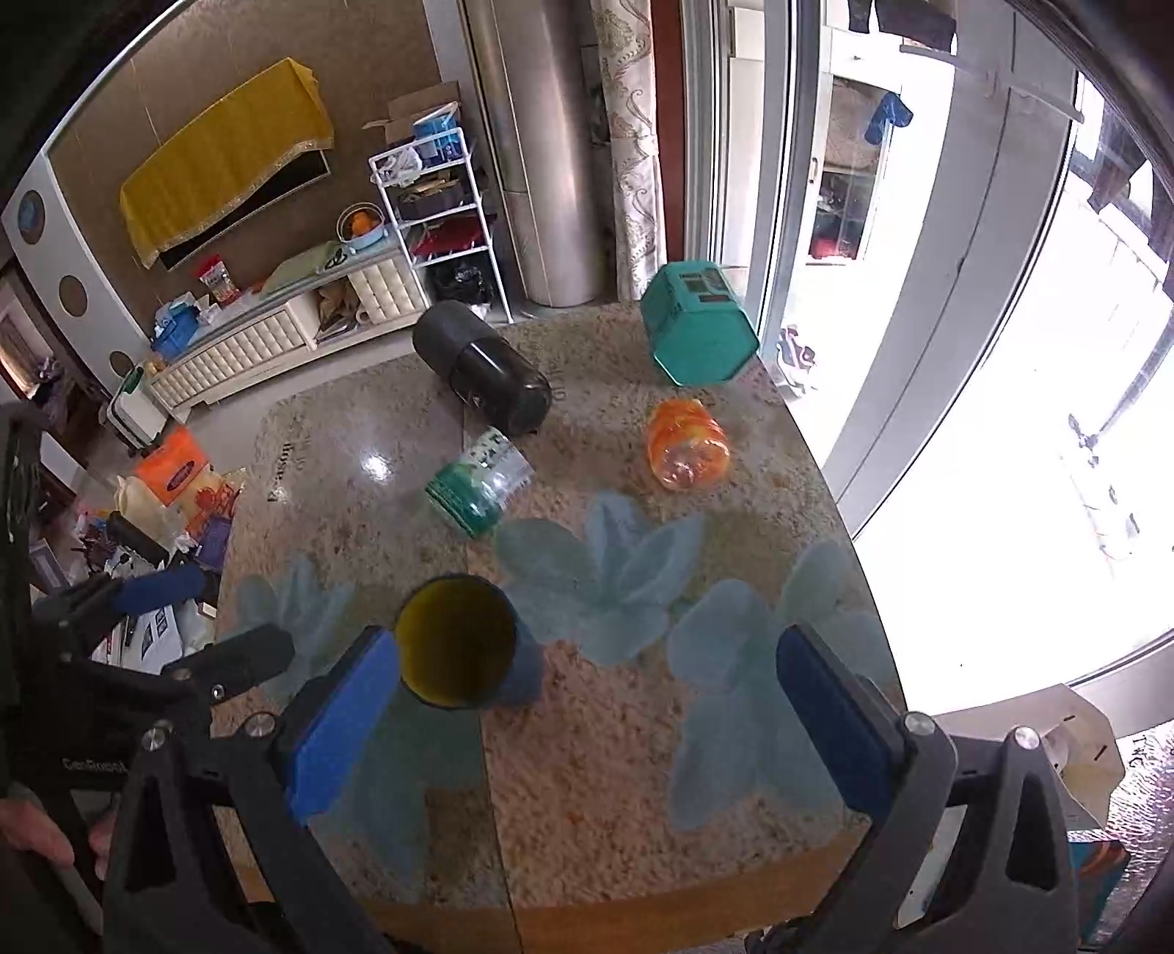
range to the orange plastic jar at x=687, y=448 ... 13 inches
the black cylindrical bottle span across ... 3 inches
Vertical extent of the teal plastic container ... 4 inches
